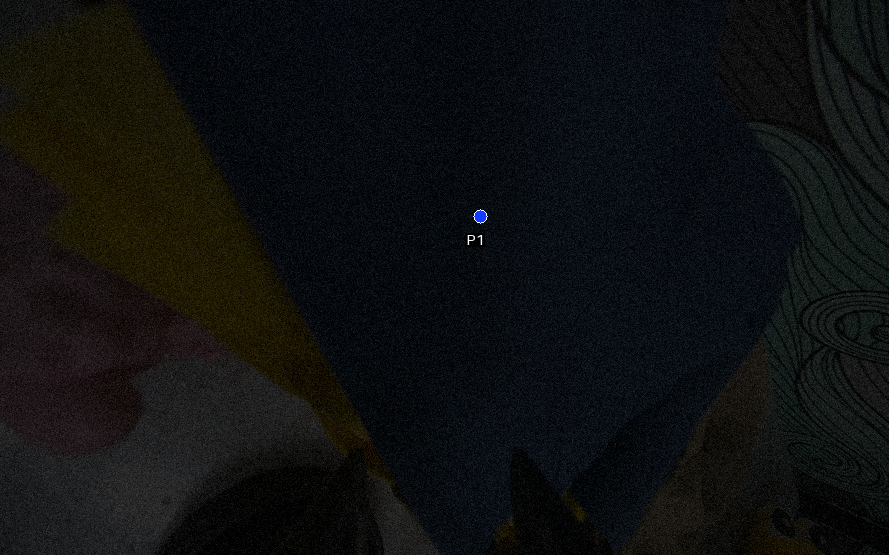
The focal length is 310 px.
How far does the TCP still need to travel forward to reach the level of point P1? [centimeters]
4.6 centimetres
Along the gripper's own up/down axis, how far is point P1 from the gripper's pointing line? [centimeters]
Up: 5.9 centimetres
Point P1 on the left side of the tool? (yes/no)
No
